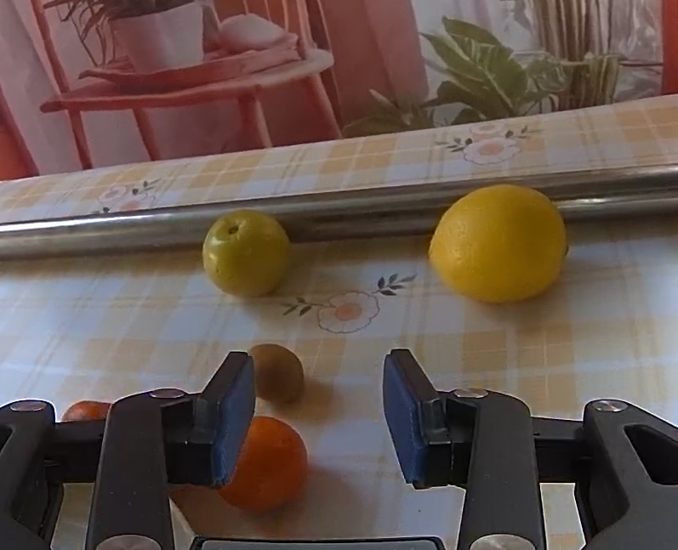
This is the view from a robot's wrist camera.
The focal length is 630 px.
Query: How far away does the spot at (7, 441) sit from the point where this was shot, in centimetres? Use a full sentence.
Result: The distance from the camera to the spot at (7, 441) is 8.0 cm.
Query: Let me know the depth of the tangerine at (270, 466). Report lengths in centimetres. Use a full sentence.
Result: The camera is separated from the tangerine at (270, 466) by 22.5 cm.
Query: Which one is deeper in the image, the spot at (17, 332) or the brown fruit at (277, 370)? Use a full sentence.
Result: Between the spot at (17, 332) and the brown fruit at (277, 370), the one that lies farther from the camera is the spot at (17, 332).
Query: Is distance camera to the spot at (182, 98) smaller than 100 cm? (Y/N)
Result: Y.
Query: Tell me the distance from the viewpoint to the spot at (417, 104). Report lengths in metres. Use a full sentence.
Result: The range from the camera to the spot at (417, 104) is 0.757 m.
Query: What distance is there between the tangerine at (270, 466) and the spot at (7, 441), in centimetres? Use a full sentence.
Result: The distance from the tangerine at (270, 466) to the spot at (7, 441) is 15.4 cm.
